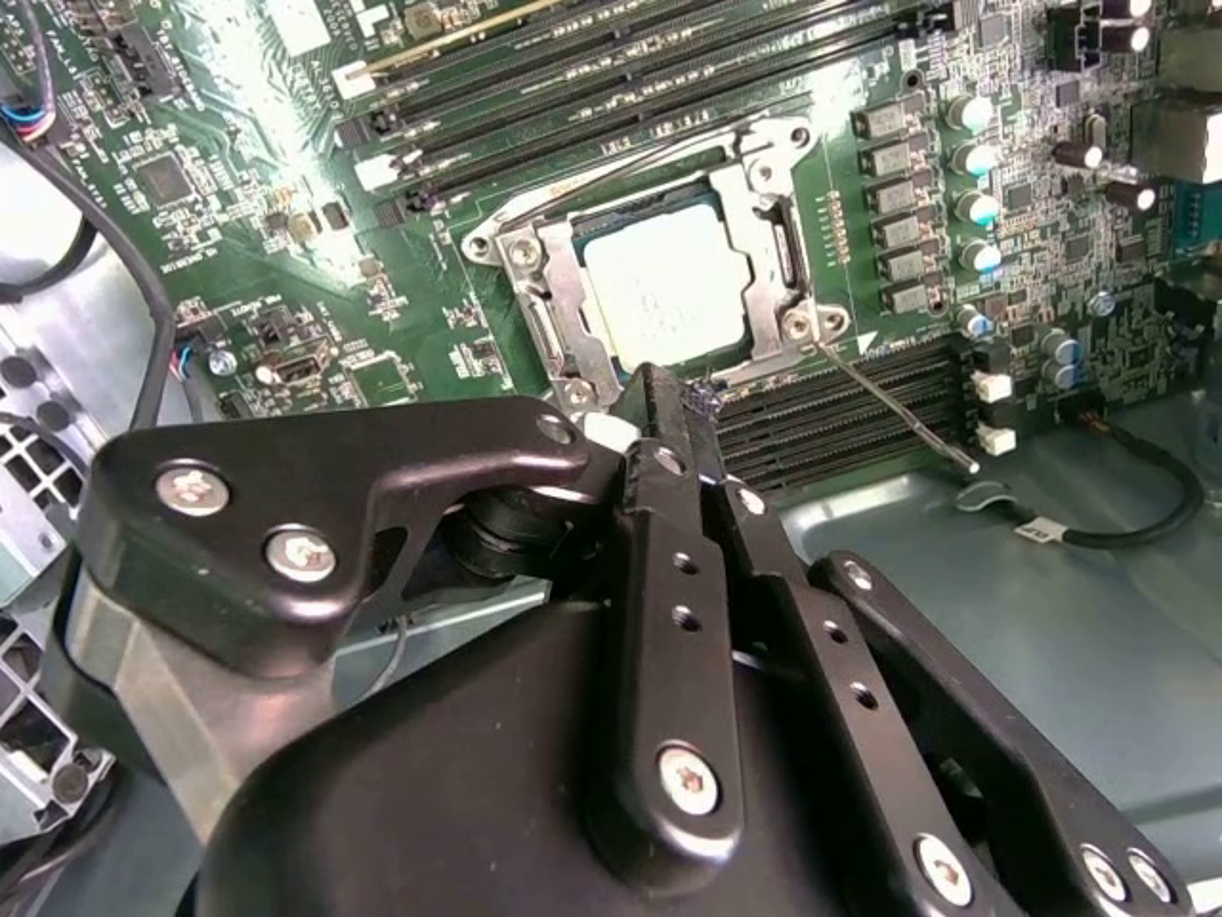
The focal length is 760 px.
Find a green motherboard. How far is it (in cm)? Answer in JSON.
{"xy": [308, 157], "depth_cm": 20.2}
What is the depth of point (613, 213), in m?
0.209
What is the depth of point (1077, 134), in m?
0.209
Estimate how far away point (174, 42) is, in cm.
18.8
